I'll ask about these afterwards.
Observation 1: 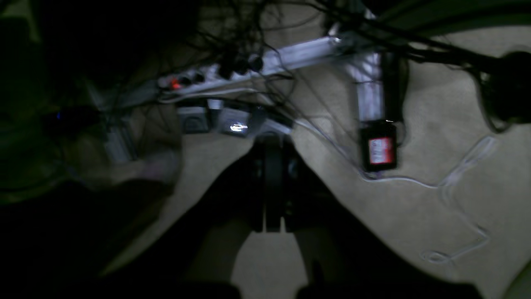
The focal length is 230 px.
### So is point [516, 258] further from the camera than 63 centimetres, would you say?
no

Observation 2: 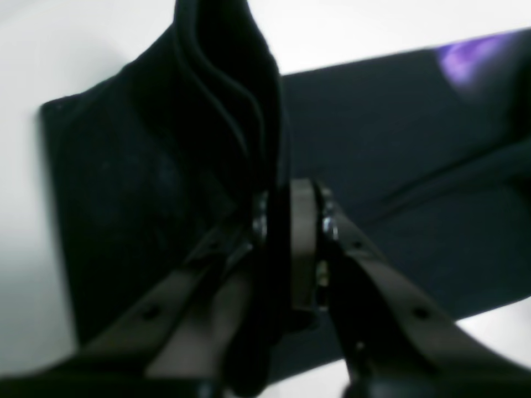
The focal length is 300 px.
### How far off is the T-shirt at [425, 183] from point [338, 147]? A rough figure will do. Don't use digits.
six centimetres

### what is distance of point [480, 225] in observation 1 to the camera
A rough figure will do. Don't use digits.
twenty-eight centimetres

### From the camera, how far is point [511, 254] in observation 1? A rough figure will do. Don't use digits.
twenty-nine centimetres

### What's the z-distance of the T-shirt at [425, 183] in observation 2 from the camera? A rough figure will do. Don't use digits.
nineteen centimetres

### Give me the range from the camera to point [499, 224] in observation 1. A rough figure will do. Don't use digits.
twenty-eight centimetres

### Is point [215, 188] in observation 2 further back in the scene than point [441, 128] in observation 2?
no

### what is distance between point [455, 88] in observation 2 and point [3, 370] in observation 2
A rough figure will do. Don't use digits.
thirty-two centimetres

